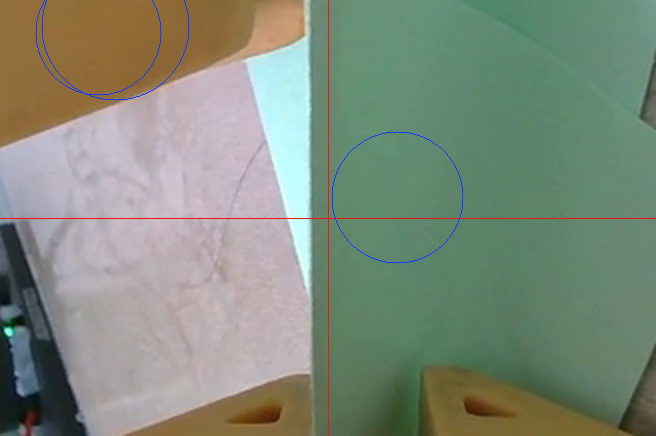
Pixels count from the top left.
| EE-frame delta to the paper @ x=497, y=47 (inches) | right 0, up 2, forward 0 |
